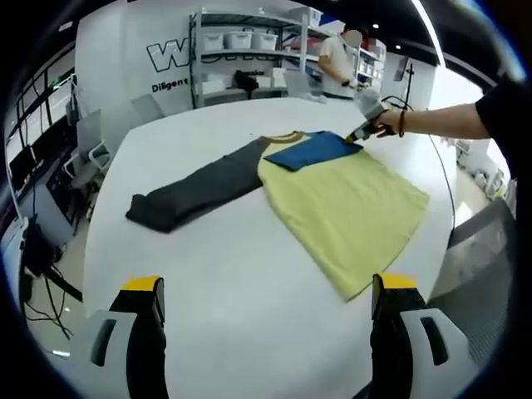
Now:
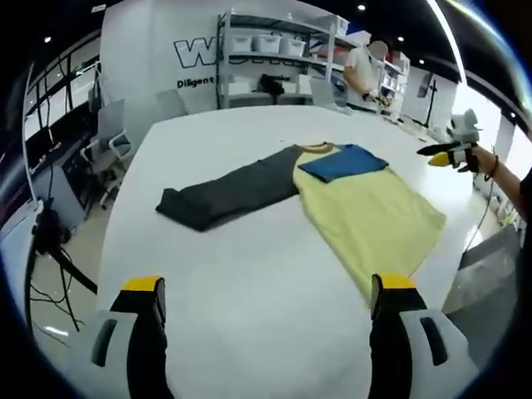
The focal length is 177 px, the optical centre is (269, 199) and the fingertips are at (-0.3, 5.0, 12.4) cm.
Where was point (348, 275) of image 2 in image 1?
[317, 266]
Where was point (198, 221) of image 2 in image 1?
[164, 223]
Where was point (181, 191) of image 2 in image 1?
[148, 195]
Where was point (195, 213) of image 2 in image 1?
[161, 215]
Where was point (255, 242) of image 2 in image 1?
[219, 238]
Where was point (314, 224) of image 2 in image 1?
[278, 215]
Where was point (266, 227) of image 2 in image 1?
[229, 222]
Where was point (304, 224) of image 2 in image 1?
[269, 216]
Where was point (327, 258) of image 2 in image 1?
[293, 249]
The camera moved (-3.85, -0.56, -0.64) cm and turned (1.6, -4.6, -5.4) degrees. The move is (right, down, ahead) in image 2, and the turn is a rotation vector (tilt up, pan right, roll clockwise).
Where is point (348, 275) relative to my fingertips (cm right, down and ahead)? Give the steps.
Same point in image 1: (317, 266)
Lens distortion: too large to triangulate
Depth by eye ≈ 20.5 cm
Right of the camera ≈ 10.6 cm
Down from the camera ≈ 10.3 cm
Offset = (right, down, depth) - fingertips = (10.6, 10.3, 20.5) - (-0.3, 5.0, 12.4) = (10.9, 5.3, 8.1) cm
If I closed now, would that point be between the fingertips? no
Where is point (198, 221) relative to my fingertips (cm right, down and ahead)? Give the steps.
Same point in image 1: (164, 223)
Lens distortion: too large to triangulate
Depth by eye ≈ 25.9 cm
Right of the camera ≈ -11.2 cm
Down from the camera ≈ 3.5 cm
Offset = (right, down, depth) - fingertips = (-11.2, 3.5, 25.9) - (-0.3, 5.0, 12.4) = (-10.9, -1.5, 13.5) cm
If I closed now, would that point be between the fingertips? no
